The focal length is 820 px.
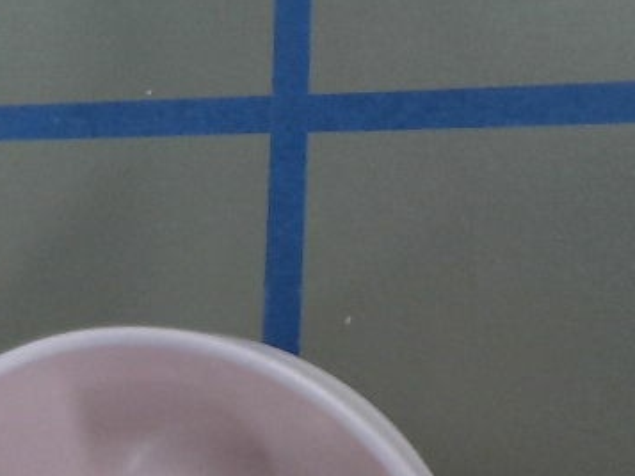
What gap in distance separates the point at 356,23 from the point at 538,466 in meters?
0.12

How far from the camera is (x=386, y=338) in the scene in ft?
0.65

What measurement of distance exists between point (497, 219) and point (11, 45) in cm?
14.4

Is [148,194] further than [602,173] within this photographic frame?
Yes

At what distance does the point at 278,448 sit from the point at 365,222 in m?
0.06

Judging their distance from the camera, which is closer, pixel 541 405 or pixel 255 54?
pixel 541 405

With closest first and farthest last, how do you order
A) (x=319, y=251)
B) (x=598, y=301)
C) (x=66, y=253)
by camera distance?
(x=598, y=301), (x=319, y=251), (x=66, y=253)

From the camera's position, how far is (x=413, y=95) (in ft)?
0.66

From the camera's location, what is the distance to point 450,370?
19.3cm

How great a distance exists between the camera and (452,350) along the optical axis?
0.19 metres

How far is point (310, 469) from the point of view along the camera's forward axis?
0.19m

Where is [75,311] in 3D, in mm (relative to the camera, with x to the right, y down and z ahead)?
(-63, 19, 224)

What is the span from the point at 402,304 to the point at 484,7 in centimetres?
7.6

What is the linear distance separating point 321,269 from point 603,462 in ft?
0.26

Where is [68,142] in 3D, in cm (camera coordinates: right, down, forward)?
(-6.7, -2.6, 22.9)

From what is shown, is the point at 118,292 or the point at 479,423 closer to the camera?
the point at 479,423

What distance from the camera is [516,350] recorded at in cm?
18.9

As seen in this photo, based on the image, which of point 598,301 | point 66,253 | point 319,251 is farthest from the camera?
point 66,253

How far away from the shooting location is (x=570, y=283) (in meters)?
0.19

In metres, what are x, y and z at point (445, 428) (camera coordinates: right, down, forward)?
(0.030, 0.045, 0.193)

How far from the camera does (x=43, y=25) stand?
23.4 centimetres

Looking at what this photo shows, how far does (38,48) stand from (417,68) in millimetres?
107

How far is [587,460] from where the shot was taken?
0.598 feet
